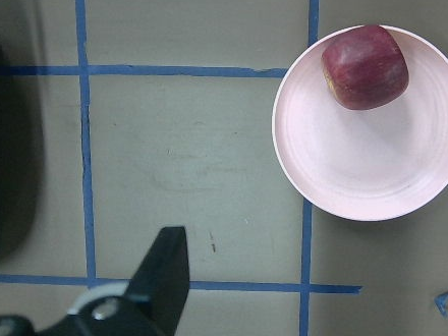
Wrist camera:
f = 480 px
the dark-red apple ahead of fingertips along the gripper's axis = 270 millimeters
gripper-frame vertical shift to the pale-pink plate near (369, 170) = down by 82 millimeters
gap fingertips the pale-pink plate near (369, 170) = 351 millimeters
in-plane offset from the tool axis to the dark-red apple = right by 43 millimeters; up by 32 millimeters
